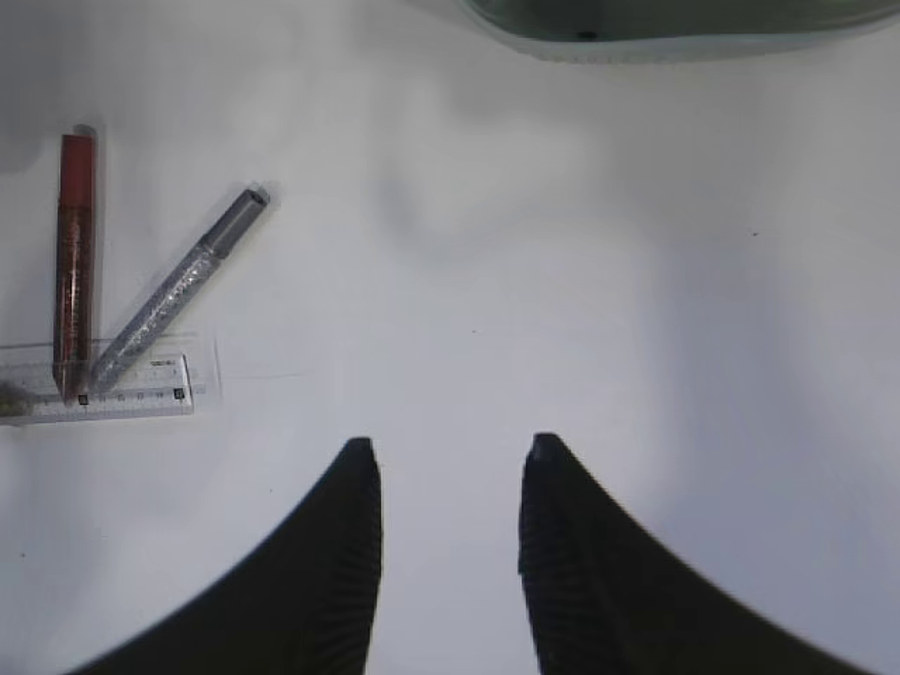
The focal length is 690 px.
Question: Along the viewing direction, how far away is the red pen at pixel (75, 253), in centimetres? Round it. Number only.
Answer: 33

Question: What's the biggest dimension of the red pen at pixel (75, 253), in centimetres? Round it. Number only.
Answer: 12

